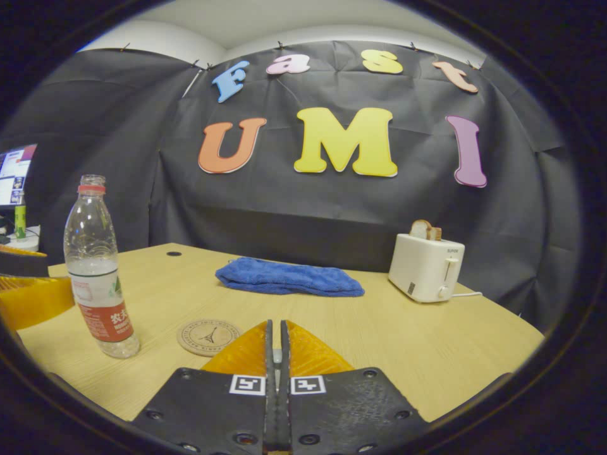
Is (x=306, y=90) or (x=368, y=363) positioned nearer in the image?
(x=368, y=363)

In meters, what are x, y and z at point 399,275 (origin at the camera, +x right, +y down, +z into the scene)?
(0.287, 0.155, 0.535)

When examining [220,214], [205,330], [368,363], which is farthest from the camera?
[220,214]

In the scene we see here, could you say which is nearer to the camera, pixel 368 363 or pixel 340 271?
pixel 368 363

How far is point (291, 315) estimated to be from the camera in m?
0.343

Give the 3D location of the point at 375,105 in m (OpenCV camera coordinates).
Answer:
(0.313, -0.563, 0.656)

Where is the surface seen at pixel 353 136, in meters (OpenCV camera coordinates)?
(0.199, -0.388, 0.685)

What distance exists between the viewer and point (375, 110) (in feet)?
2.142

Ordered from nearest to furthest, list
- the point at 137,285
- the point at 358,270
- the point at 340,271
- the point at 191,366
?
the point at 191,366, the point at 137,285, the point at 340,271, the point at 358,270

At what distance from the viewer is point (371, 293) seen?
1.596ft

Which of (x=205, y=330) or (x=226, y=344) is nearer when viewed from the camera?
(x=226, y=344)

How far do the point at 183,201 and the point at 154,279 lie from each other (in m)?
0.544

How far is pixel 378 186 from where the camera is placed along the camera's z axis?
26.11 inches

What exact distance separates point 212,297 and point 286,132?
748 mm

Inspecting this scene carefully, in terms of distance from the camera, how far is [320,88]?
73.0cm

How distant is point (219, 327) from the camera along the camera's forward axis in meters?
0.247

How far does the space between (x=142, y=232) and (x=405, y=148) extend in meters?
1.200

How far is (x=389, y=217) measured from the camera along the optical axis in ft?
2.149

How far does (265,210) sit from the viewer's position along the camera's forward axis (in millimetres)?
756

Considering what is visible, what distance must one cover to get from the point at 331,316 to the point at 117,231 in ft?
3.084

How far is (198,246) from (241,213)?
0.278 m

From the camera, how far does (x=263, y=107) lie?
807 millimetres

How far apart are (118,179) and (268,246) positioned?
805 mm
